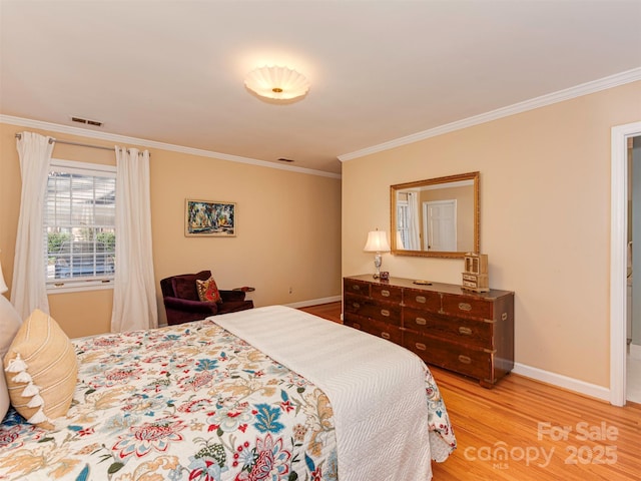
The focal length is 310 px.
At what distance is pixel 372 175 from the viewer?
4.44 meters

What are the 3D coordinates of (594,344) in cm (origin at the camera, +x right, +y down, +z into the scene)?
(227, 86, 255)

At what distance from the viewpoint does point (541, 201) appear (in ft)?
9.30

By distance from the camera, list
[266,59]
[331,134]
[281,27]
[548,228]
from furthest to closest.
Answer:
[331,134]
[548,228]
[266,59]
[281,27]

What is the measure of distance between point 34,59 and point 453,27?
2867 mm

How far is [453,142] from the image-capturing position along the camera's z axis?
11.4ft

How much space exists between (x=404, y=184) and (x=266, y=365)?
9.98ft

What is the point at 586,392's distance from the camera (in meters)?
2.57

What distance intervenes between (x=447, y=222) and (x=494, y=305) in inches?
45.0

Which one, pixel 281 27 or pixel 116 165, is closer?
pixel 281 27

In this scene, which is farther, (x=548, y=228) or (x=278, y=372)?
(x=548, y=228)

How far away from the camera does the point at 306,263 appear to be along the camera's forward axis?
583 cm

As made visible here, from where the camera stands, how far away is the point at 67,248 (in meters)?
3.61

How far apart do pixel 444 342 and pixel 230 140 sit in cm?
351

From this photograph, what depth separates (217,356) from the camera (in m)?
1.77

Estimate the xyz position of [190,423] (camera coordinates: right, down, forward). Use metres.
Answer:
(-0.47, 0.66, 1.12)

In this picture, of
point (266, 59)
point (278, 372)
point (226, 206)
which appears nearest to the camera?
point (278, 372)

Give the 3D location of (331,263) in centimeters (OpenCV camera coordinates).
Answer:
(21, 46, 621)

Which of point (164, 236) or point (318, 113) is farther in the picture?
point (164, 236)

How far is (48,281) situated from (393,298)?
12.8ft

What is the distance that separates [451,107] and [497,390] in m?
2.63

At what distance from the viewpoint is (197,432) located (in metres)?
1.07

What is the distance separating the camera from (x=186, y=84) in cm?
255
